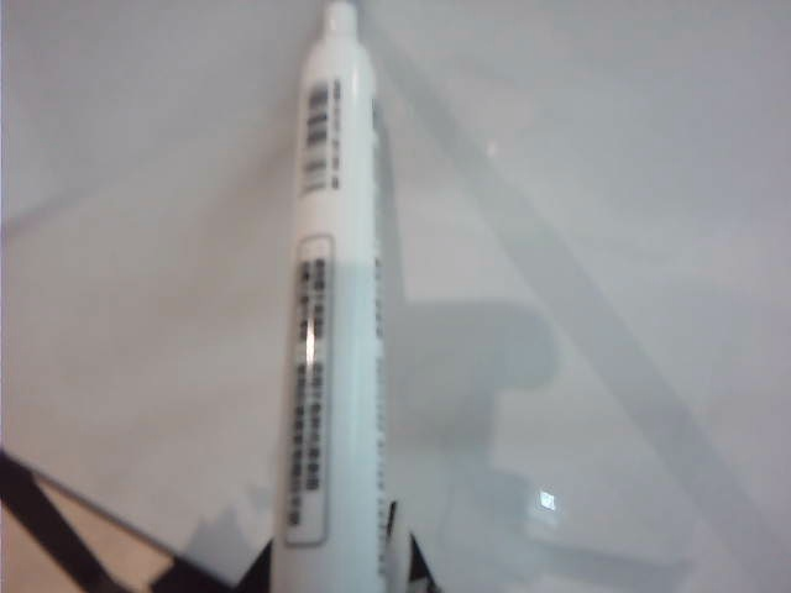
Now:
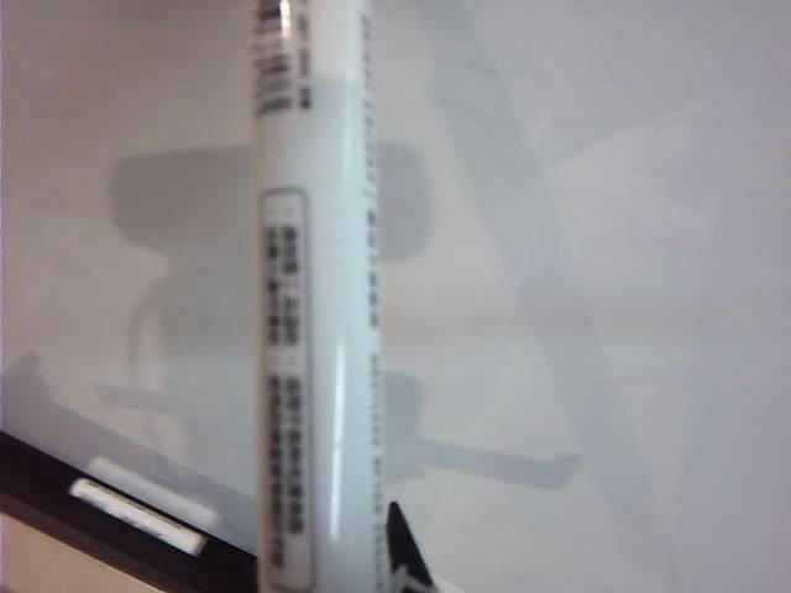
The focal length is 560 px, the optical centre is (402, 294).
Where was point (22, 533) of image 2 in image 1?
out of view
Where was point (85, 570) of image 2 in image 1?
out of view
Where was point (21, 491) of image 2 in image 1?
out of view
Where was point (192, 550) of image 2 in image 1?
out of view
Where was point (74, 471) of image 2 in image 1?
out of view
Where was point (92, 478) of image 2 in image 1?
out of view
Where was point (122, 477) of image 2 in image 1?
out of view
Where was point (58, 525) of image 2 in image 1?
out of view
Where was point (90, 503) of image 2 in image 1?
out of view
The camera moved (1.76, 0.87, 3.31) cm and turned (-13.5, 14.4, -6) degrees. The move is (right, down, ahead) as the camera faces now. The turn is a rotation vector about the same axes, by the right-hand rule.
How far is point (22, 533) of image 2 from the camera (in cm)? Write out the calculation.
Match in image 1: out of view, so can't triangulate
Estimated depth ≈ 42.2 cm
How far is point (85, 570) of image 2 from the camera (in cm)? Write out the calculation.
Match in image 1: out of view, so can't triangulate
Estimated depth ≈ 41.9 cm
